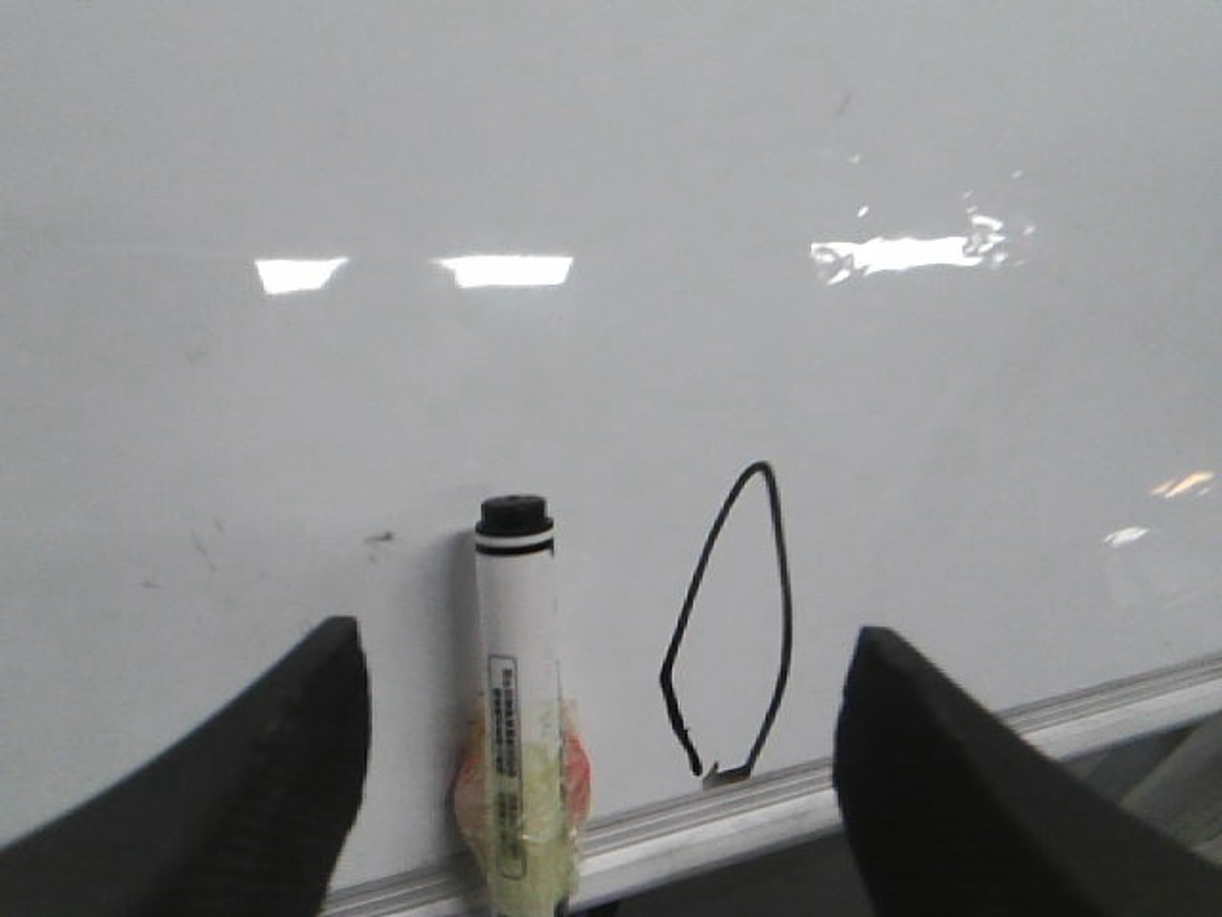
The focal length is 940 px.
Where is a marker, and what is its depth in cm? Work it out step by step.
Location: (527, 864)
Endpoints: (486, 707), (560, 705)
Apparent size = sqrt((560 - 486)^2 + (707 - 705)^2) = 74 px
Physical size ≈ 1.5 cm
Distance = focal length * physical size / apparent size = 940 * 1.5 / 74 = 19.1 cm
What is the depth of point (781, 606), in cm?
23.5
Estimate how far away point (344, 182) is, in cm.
17.7
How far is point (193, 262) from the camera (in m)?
0.169
